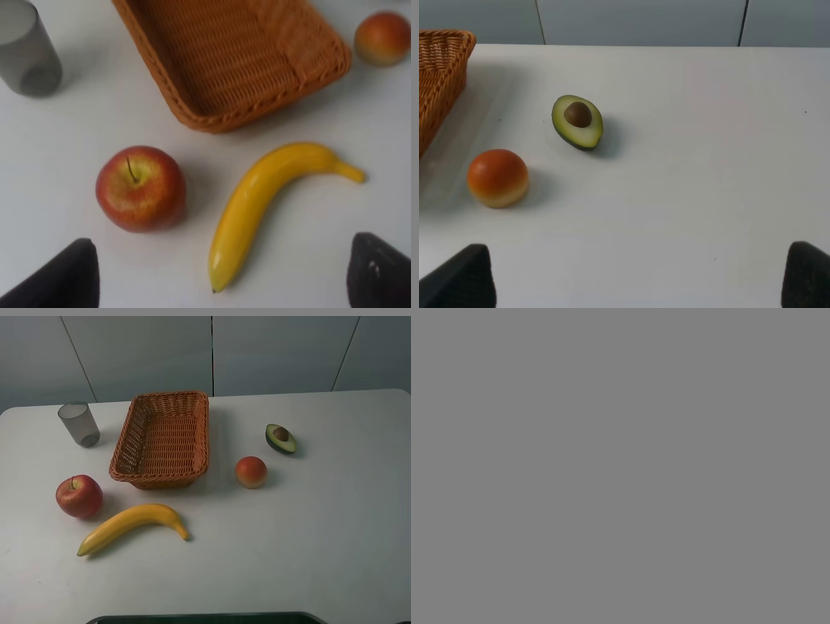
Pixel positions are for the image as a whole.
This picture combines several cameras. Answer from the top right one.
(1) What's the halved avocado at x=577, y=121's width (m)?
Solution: I'd estimate 0.066 m.
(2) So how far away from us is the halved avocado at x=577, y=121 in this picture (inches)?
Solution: Approximately 17.5 in.
